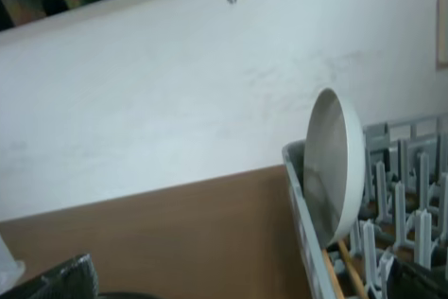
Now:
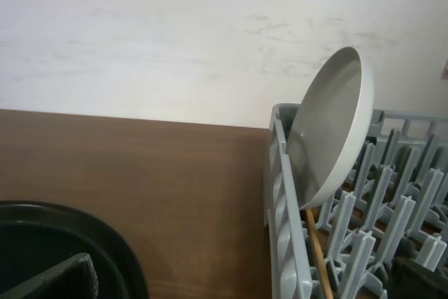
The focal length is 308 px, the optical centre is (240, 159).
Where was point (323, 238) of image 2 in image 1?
[360, 264]
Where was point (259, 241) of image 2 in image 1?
[302, 281]
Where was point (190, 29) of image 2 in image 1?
[192, 99]
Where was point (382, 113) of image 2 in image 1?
[385, 125]
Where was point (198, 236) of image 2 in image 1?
[245, 289]
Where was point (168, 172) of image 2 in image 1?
[206, 233]
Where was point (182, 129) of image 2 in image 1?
[209, 186]
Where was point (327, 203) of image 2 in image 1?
[354, 230]
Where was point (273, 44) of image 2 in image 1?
[268, 89]
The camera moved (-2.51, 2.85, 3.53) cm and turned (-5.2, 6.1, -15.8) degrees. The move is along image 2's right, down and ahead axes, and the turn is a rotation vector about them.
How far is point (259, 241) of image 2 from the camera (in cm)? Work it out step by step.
In image 1: (302, 281)
Lens distortion: small
Without the rotation = (302, 281) rotated by (5.2, -6.1, 15.8) degrees = (237, 256)
Parallax in x = 237 - 259 = -22 px
Pixels from centre = 237 - 240 = -3 px
Depth = (focal length × move right - pixels from centre × move ahead) / parallax = (308 × (-2.51) - (-3) × 3.53) / (-22) = (-773.08 - (-10.59)) / (-22) = -762.49 / (-22) = 34.7 cm
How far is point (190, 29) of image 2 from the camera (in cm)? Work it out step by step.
In image 1: (192, 99)
Lens distortion: small
Without the rotation = (192, 99) rotated by (5.2, -6.1, 15.8) degrees = (180, 52)
Parallax in y = 52 - 29 = 23 px
Pixels from centre = 52 - 159 = -107 px
Depth = (focal length × move down - pixels from centre × move ahead) / parallax = (308 × 2.85 - (-107) × 3.53) / 23 = (877.8 - (-377.71)) / 23 = 1255.51 / 23 = 54.6 cm
